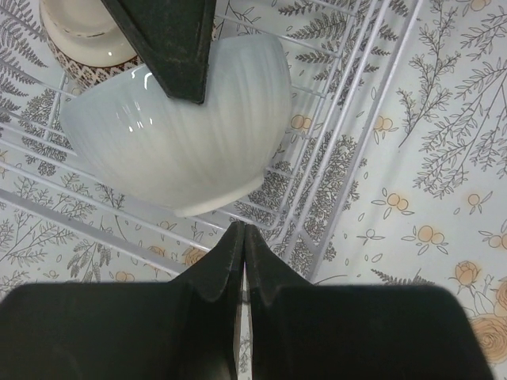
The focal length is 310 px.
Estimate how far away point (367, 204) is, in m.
0.243
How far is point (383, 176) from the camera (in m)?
0.240
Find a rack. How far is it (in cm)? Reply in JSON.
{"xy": [283, 221], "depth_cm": 25.2}
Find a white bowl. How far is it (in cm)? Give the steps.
Location: (187, 157)
Opposite edges: (91, 166), (291, 100)
Apparent size = √((291 − 91)² + (166 − 100)²) = 211 px
Physical size ≈ 9.1 cm
Distance = focal length × physical size ÷ apparent size = 310 × 9.1 ÷ 211 = 13.4 cm
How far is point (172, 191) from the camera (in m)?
0.137
